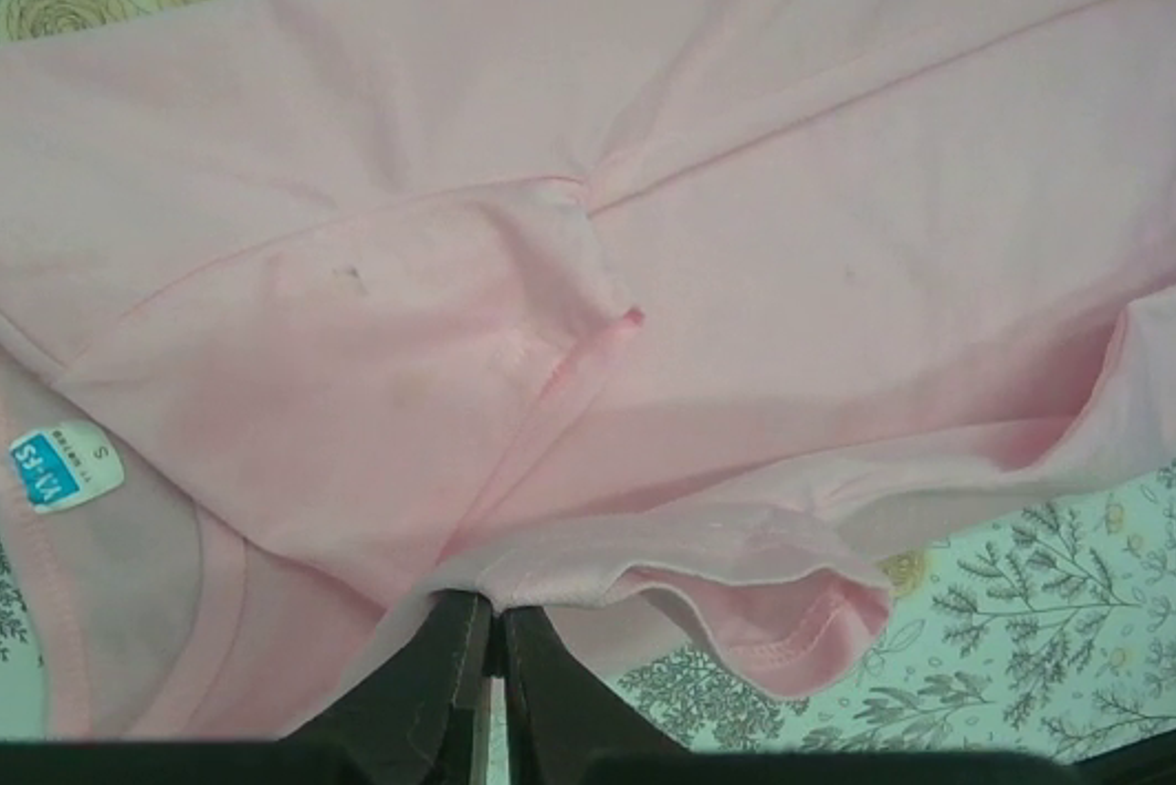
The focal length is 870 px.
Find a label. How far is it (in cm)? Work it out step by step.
Location: (67, 463)
Endpoints: (23, 482), (110, 444)
Size in the image = √((110 − 23)² + (482 − 444)²) = 95 px
Real size ≈ 2.7 cm
Distance from the camera = focal length × real size / size in the image = 870 × 2.7 / 95 = 24.7 cm
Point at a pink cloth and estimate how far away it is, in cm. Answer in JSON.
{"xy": [633, 290], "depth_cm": 31.0}
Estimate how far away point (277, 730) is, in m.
0.29
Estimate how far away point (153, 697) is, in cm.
27.9
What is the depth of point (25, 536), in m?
0.26
